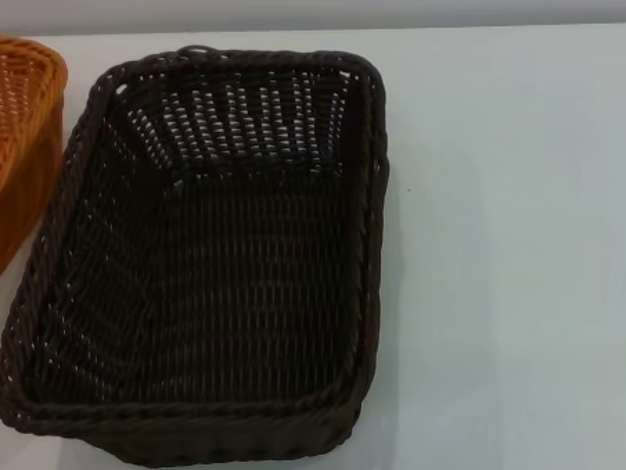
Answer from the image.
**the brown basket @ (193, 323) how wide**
It measures about 200 mm.

